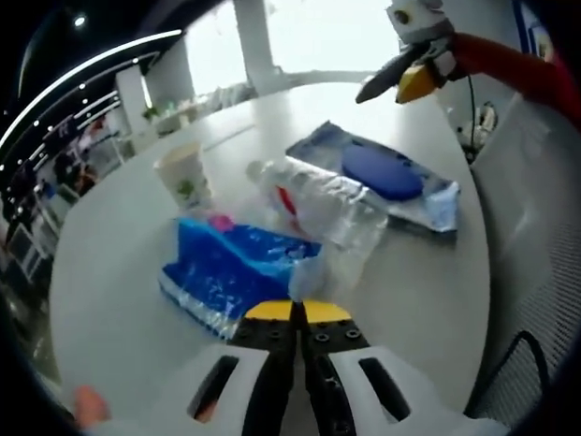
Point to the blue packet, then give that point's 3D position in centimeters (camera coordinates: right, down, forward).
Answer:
[223,267], at (-4.7, 3.4, 12.9)

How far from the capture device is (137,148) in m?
2.119

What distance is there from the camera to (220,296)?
0.125 meters

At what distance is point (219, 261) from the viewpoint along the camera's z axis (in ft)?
0.430

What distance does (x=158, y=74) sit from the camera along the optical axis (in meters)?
3.357

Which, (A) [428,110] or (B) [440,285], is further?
(A) [428,110]

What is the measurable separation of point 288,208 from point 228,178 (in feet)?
0.549

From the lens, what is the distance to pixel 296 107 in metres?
0.695

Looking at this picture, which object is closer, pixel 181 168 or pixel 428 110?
pixel 181 168

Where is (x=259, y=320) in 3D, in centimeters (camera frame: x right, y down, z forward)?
(-1.5, 4.9, 8.5)

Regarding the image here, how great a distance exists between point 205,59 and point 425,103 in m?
4.073

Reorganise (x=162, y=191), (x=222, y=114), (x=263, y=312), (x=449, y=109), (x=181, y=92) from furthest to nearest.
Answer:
(x=181, y=92)
(x=449, y=109)
(x=222, y=114)
(x=162, y=191)
(x=263, y=312)

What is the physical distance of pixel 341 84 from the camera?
144.7 centimetres

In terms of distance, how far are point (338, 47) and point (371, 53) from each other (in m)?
0.433

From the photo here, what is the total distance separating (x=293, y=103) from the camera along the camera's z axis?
775 millimetres

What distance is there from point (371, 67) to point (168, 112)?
3.162 m

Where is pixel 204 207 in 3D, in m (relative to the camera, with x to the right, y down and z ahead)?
(-0.116, -0.014, 0.250)

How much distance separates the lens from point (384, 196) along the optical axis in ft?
0.628
